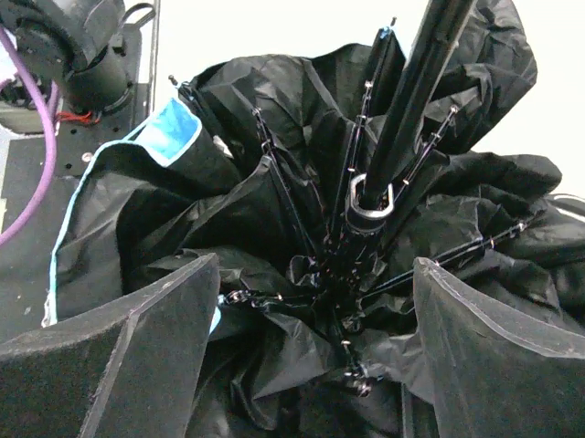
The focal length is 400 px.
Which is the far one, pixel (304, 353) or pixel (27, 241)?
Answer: Pixel (27, 241)
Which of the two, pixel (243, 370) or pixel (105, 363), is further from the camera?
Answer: Pixel (243, 370)
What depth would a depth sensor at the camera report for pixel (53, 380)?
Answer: 6.5 cm
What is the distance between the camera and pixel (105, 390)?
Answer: 7.9 cm
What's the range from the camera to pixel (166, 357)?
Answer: 10.6 cm
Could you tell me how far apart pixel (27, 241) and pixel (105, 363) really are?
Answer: 36.1 cm
